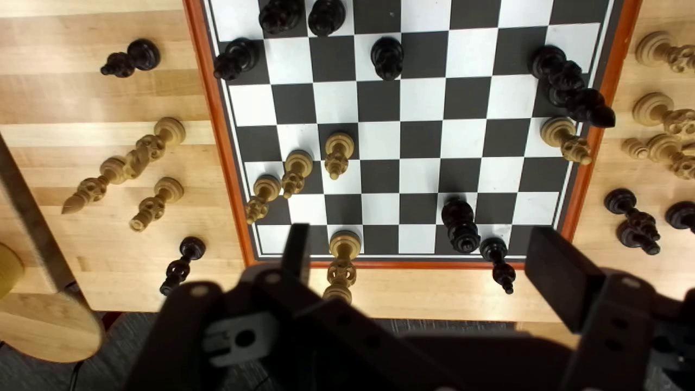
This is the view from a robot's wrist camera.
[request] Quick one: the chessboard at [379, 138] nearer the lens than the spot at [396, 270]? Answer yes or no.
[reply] Yes.
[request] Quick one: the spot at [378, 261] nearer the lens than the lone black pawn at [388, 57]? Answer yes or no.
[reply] No.
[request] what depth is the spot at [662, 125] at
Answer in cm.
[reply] Approximately 37.8cm.
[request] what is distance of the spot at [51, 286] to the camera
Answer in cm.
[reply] Approximately 55.7cm.
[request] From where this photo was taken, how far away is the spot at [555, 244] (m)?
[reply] Approximately 0.140m.
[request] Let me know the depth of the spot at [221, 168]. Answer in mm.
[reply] Approximately 427mm.
